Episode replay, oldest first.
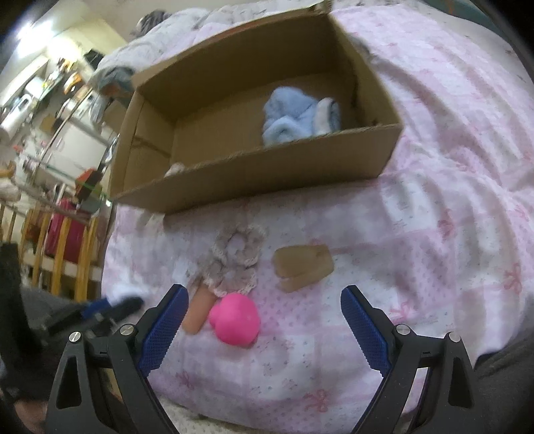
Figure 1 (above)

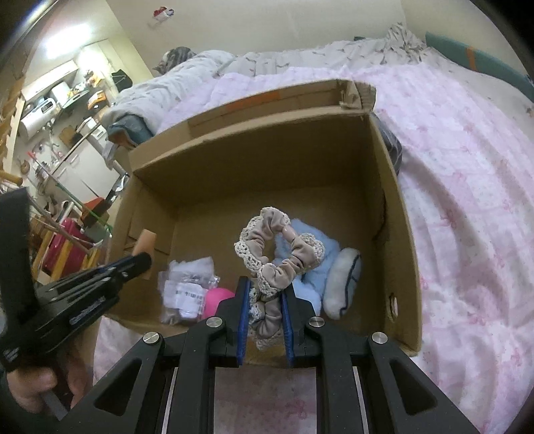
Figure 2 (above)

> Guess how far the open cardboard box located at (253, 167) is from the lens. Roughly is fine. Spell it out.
Twenty-two centimetres.
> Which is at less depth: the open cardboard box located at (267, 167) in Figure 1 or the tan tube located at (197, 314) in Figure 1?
The open cardboard box.
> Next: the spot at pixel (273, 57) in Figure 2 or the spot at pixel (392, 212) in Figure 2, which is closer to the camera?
The spot at pixel (392, 212) in Figure 2.
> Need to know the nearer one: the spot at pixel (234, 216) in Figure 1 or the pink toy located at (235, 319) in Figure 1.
The pink toy located at (235, 319) in Figure 1.
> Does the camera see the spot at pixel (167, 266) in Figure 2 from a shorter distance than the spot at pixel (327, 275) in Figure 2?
Nope.
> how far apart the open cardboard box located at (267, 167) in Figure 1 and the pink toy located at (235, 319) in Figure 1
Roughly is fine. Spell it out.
Twelve centimetres.
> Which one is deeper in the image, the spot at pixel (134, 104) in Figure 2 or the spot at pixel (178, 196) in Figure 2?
The spot at pixel (134, 104) in Figure 2.
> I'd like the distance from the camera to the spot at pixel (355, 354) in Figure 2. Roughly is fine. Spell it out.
Six centimetres.
